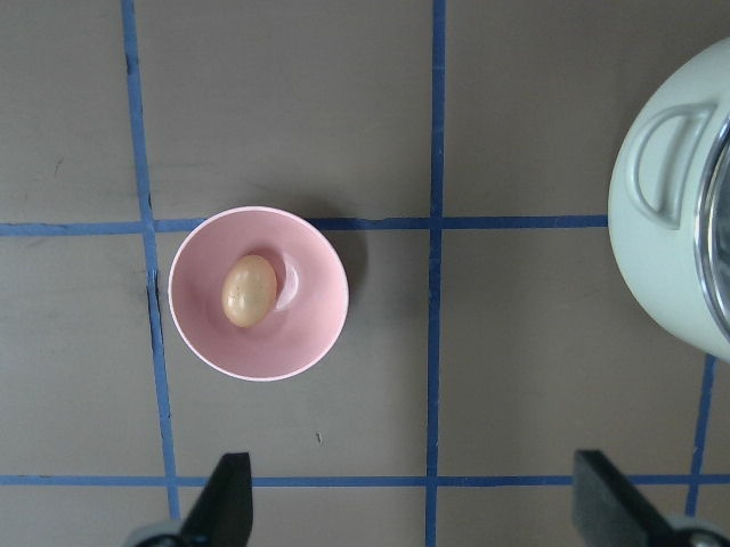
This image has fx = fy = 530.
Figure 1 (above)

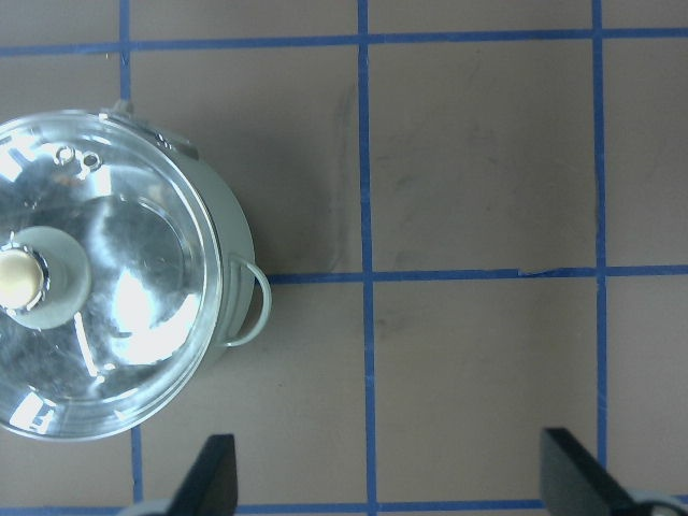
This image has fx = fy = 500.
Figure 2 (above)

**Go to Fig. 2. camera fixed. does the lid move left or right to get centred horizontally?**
right

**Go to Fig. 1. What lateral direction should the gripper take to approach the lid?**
right

